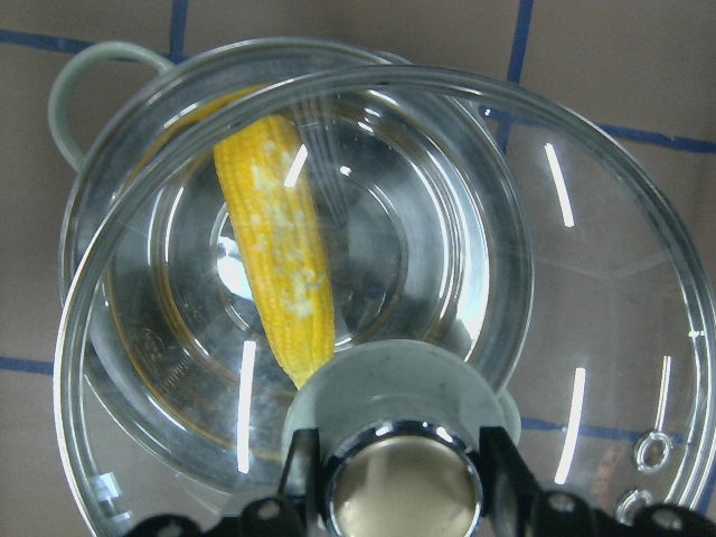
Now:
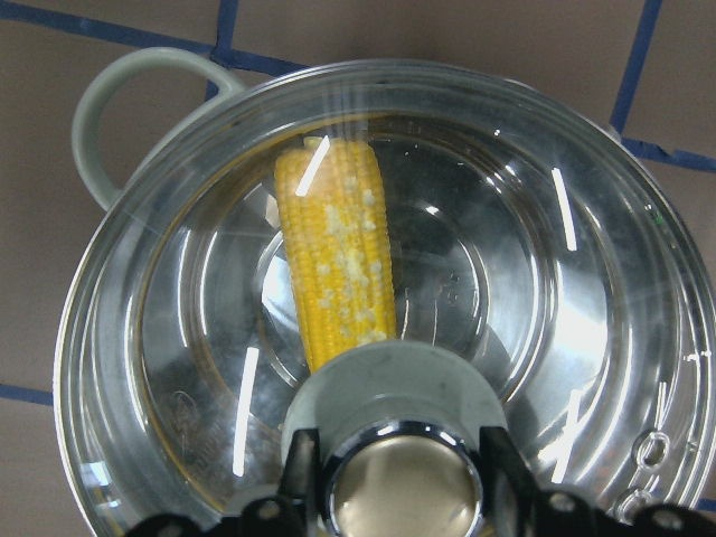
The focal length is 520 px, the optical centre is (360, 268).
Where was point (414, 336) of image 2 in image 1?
[351, 285]
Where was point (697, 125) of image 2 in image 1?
[582, 94]
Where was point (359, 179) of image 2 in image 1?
[280, 142]
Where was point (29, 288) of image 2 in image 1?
[23, 269]
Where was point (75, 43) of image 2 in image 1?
[53, 59]
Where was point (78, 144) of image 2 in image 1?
[52, 121]
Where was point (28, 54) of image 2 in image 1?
[15, 70]
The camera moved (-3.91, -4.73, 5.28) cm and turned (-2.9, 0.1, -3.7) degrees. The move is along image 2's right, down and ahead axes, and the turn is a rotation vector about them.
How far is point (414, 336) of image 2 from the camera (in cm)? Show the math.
Same point in image 1: (351, 285)
Lens distortion: small
Without the rotation = (351, 285) rotated by (2.9, -0.1, 3.7) degrees = (350, 258)
Shift in y = 258 - 336 = -78 px
Pixels from centre = 258 - 268 = -10 px
Depth = (focal length × move down - pixels from centre × move ahead) / shift = (520 × (-4.73) - (-10) × 5.28) / (-78) = (-2459.6 - (-52.8)) / (-78) = -2406.8 / (-78) = 30.9 cm
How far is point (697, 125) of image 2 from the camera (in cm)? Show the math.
Same point in image 1: (582, 94)
Lens distortion: small
Without the rotation = (582, 94) rotated by (2.9, -0.1, 3.7) degrees = (597, 79)
Shift in x = 597 - 697 = -100 px
Pixels from centre = 597 - 360 = 237 px
Depth = (focal length × move right - pixels from centre × move ahead) / shift = (520 × (-3.91) - 237 × 5.28) / (-100) = (-2033.2 - 1251.36) / (-100) = -3284.56 / (-100) = 32.8 cm
